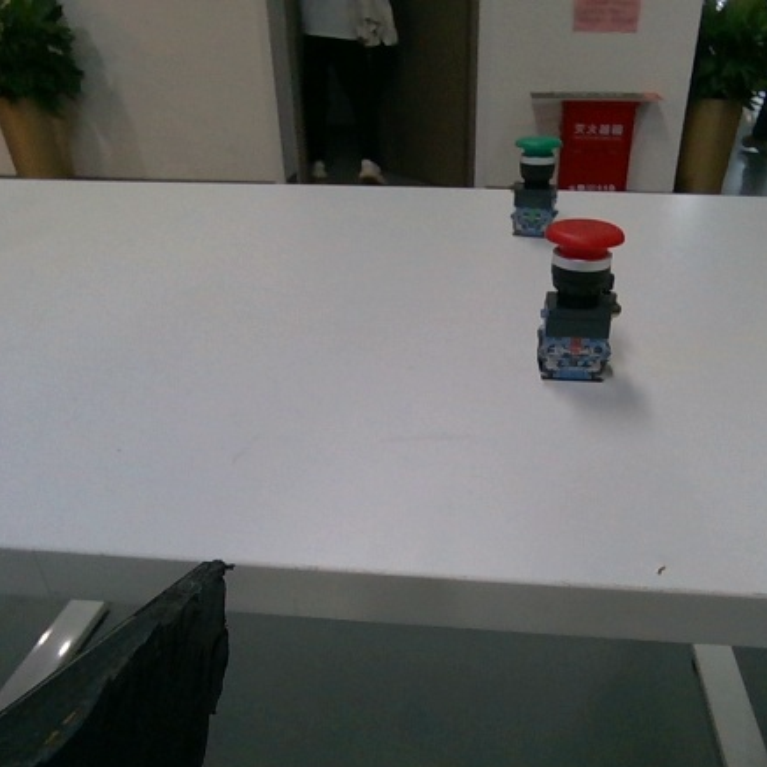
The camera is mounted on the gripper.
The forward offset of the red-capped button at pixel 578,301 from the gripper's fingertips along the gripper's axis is 24.3 centimeters.
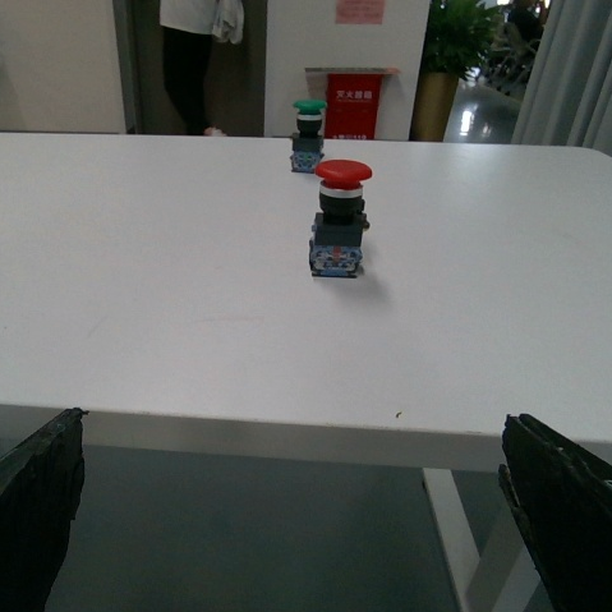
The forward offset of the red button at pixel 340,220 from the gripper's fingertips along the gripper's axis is 24.4 centimeters.
